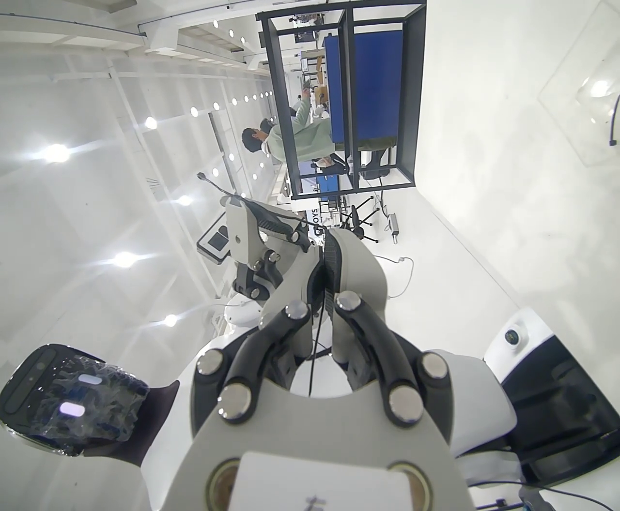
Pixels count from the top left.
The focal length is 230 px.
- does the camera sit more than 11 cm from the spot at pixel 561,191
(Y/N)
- Y
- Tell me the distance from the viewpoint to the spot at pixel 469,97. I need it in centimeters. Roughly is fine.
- 37 cm
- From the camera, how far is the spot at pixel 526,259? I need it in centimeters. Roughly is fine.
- 30 cm
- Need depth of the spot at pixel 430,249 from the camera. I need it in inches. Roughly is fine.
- 81 in
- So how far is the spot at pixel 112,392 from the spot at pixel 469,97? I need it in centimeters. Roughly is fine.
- 80 cm
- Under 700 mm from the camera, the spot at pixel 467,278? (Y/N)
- N
